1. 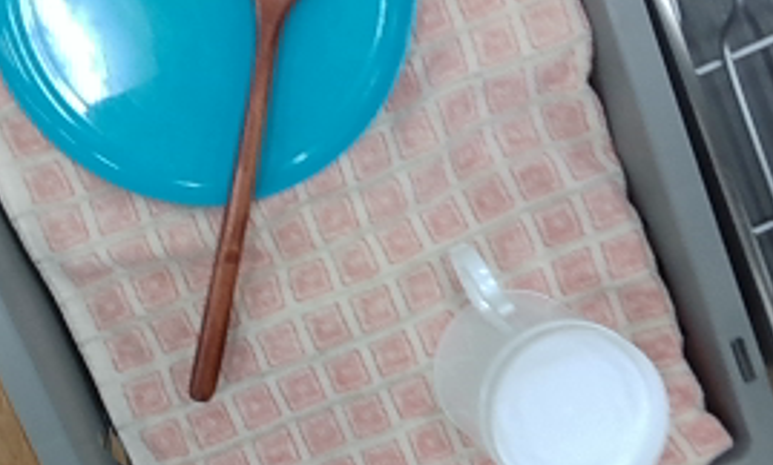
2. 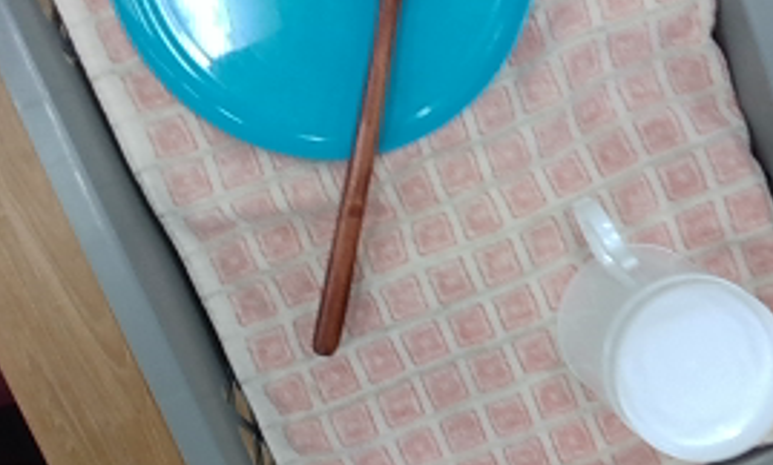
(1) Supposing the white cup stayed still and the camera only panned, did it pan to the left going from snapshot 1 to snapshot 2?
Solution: Yes
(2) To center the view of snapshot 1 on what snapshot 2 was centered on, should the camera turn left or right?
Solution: Left
